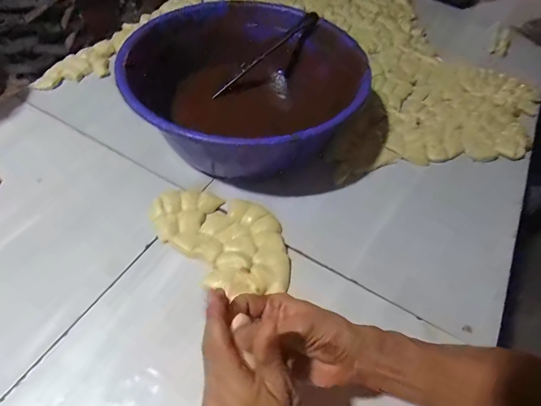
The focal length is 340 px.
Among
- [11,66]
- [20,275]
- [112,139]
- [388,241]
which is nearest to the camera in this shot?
[388,241]

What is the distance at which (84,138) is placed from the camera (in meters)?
0.681

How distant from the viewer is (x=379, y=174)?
64.9cm

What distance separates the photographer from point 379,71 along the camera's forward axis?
2.969 feet

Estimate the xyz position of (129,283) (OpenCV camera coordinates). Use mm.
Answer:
(-223, 128, 538)

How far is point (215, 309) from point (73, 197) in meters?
0.567

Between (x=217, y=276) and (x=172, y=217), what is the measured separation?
0.131m

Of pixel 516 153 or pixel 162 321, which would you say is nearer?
pixel 162 321

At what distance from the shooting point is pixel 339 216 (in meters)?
0.593

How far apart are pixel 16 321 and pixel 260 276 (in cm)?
49.7

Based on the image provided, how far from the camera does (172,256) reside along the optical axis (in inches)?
21.77

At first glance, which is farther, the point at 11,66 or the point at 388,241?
the point at 11,66

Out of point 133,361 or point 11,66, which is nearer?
point 133,361

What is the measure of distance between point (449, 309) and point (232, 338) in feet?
1.581

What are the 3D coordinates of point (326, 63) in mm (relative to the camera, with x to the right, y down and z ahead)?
(112, -277, 676)

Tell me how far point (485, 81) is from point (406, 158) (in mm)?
335

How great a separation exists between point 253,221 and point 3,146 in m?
0.512

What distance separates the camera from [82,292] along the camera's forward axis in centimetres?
69.8

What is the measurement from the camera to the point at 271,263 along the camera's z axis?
504 millimetres

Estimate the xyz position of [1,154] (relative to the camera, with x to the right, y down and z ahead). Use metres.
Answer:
(-0.515, -0.094, 0.650)

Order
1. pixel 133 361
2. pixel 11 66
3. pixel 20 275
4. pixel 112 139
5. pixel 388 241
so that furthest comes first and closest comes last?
pixel 11 66
pixel 112 139
pixel 20 275
pixel 388 241
pixel 133 361

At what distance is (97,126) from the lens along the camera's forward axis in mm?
740

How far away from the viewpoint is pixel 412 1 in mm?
1162
